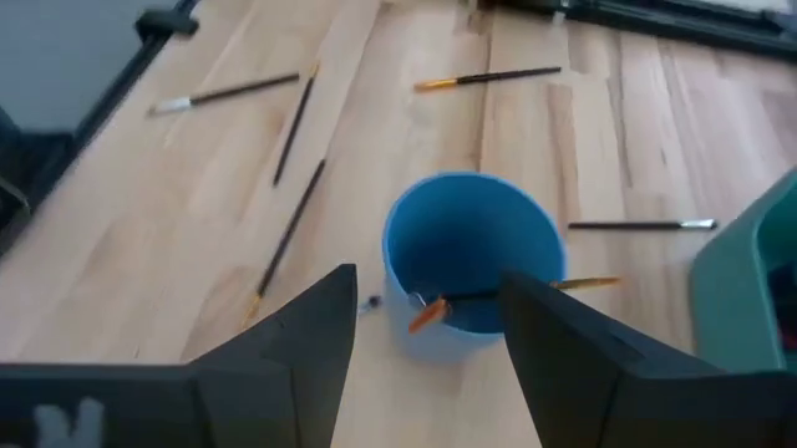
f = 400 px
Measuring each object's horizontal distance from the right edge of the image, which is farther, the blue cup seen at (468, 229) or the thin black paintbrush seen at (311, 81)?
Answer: the thin black paintbrush
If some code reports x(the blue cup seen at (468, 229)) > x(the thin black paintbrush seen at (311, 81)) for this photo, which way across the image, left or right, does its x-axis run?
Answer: right
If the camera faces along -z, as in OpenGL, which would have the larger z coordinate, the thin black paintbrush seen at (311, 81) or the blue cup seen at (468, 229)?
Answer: the blue cup
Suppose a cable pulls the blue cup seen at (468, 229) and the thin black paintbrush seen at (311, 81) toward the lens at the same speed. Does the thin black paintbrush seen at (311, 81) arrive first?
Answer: no
